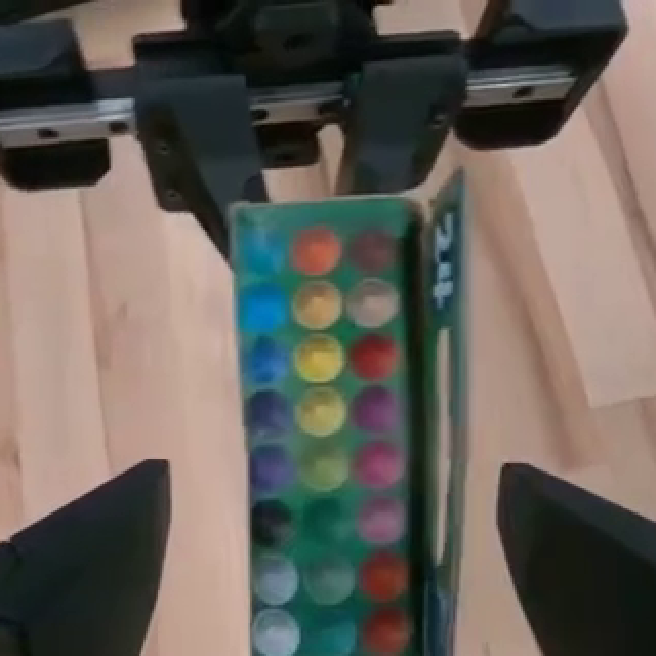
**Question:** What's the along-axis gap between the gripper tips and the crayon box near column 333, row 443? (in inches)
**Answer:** 0.3 in

